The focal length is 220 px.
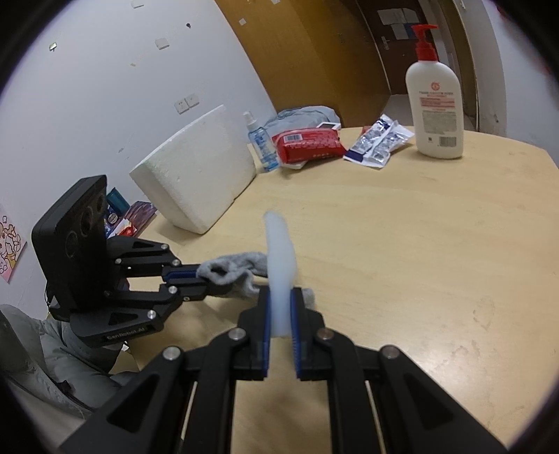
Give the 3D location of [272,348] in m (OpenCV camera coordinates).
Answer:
(-0.007, 0.097, 0.169)

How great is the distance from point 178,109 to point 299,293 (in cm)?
142.5

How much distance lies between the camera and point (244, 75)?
4.418 ft

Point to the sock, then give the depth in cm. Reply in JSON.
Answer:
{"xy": [231, 271], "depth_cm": 15.1}

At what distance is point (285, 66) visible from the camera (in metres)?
1.274

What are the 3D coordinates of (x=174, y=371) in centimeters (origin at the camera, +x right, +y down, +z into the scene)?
(-3.7, 4.6, 5.7)

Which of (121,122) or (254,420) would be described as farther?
(121,122)

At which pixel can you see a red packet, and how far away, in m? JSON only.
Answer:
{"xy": [307, 143], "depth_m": 0.326}

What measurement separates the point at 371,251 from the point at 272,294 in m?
0.123

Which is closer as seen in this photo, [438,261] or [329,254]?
[438,261]

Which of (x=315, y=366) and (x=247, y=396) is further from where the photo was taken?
(x=247, y=396)

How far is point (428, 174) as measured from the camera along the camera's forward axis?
228mm

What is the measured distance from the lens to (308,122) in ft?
4.306

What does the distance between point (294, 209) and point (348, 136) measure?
0.750 ft

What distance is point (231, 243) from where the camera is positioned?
299 mm

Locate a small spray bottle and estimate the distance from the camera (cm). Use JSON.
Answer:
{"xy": [260, 145], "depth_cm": 38.2}

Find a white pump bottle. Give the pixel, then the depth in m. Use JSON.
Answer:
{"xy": [435, 108], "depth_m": 0.186}

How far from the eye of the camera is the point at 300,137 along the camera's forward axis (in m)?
0.333

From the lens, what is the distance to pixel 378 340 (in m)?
0.137

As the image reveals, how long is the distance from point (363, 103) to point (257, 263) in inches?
90.69

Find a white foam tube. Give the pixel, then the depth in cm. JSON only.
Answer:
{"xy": [280, 251], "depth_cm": 14.0}

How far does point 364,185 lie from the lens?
0.871 feet

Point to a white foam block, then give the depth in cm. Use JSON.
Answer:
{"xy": [199, 171], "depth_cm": 31.7}
